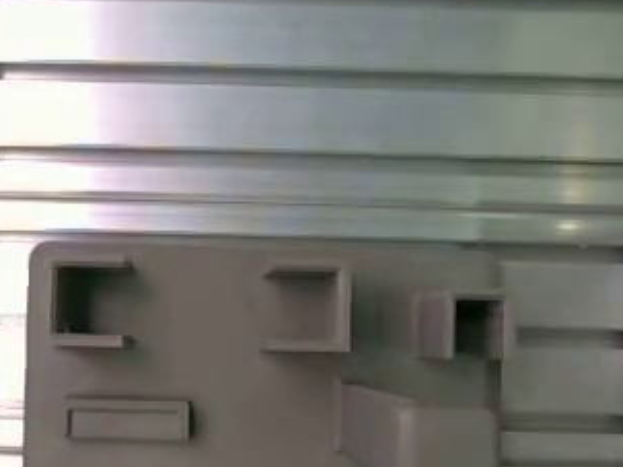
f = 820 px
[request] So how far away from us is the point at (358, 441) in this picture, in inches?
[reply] 13in
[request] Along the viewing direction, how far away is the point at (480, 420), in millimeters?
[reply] 241mm
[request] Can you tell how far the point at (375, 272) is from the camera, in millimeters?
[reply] 387mm
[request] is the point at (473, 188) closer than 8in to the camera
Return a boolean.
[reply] False
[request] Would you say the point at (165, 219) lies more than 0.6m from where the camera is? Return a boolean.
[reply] False
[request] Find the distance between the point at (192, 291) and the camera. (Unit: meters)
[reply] 0.37m
